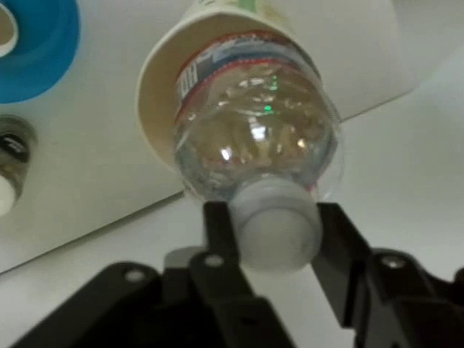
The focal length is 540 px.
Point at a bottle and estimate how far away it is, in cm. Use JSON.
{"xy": [257, 127], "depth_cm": 18.6}
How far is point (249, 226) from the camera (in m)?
0.159
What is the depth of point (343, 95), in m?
0.440
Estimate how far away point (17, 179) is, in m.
0.385
